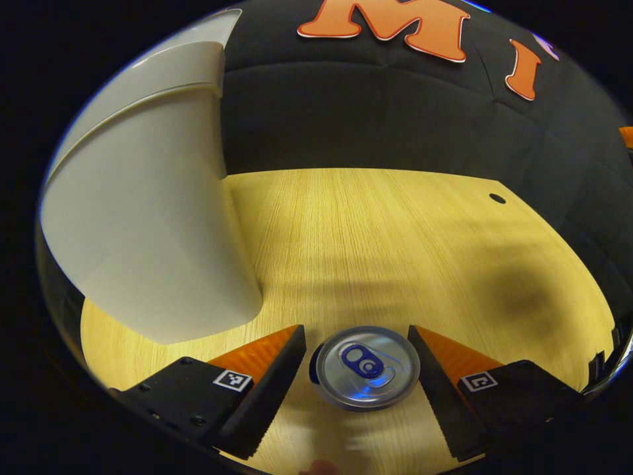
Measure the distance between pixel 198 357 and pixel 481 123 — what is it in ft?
2.667

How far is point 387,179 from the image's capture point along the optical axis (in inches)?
19.85

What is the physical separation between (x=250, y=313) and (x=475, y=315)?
30.2cm

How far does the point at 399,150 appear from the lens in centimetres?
48.5

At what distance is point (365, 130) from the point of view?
1.445 ft

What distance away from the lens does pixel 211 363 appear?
8.5 cm

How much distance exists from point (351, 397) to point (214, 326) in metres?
0.198

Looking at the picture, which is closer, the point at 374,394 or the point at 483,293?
the point at 374,394

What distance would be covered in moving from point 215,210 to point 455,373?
0.655ft

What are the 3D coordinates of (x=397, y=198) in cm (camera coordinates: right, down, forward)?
(17.5, -9.9, 43.4)

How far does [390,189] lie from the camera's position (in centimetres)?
46.4

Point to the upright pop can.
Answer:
(367,368)

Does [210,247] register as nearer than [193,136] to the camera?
No

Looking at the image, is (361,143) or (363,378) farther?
(361,143)

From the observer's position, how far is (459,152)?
0.461 meters

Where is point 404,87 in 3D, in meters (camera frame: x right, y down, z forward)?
(0.170, -0.384, 0.325)

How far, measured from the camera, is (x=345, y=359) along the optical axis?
4.10 inches

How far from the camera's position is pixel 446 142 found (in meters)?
0.444
